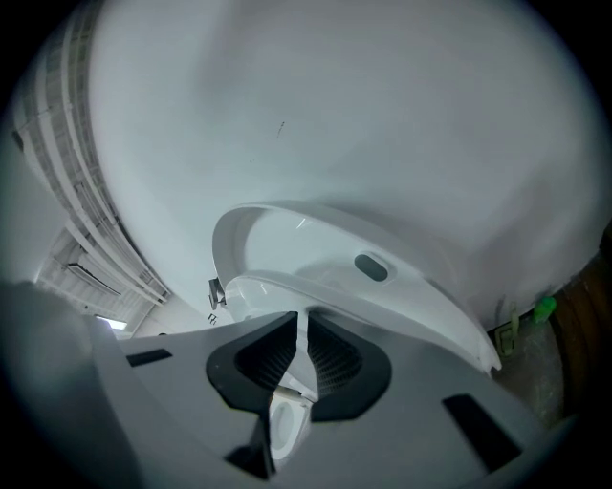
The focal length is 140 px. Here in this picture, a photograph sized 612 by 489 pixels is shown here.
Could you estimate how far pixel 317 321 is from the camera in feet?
0.291

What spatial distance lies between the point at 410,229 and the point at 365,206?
0.200 feet

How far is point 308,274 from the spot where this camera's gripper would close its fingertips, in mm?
75

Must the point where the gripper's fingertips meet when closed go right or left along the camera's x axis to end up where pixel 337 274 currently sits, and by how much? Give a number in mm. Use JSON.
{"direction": "right", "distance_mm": 42}

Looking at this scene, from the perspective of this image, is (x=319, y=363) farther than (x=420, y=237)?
No

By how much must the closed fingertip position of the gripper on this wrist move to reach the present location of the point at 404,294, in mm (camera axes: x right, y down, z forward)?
(117, 6, 30)

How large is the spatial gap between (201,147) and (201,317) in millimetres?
4562

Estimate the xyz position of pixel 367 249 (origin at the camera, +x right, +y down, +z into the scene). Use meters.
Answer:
(0.064, 0.008, 0.142)

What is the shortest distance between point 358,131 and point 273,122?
0.333 ft

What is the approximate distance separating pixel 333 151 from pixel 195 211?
34.5 cm

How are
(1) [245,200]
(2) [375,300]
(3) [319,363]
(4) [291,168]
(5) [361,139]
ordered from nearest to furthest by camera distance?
(3) [319,363] → (5) [361,139] → (2) [375,300] → (4) [291,168] → (1) [245,200]

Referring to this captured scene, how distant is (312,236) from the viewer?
162 millimetres

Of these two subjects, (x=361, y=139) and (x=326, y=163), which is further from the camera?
(x=326, y=163)

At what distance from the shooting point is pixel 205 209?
0.948 ft

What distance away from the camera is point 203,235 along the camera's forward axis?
0.364 metres

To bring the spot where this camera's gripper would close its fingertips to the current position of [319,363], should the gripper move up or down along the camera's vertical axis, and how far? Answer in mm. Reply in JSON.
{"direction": "down", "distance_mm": 36}

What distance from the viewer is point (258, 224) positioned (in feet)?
0.655

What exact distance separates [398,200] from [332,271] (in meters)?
0.111

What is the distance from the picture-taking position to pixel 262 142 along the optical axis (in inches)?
6.52

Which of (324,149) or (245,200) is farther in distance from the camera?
(245,200)

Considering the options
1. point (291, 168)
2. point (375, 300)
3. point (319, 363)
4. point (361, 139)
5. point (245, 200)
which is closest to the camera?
point (319, 363)

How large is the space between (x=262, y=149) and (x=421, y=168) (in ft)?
0.631

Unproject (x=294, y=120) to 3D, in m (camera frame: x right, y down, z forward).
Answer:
(-0.013, -0.140, 0.138)

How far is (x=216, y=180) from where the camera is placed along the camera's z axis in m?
0.227

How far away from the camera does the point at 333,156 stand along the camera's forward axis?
149 millimetres

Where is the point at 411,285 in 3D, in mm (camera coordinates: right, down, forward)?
(114, 47, 132)

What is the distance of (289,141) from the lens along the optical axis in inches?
6.14
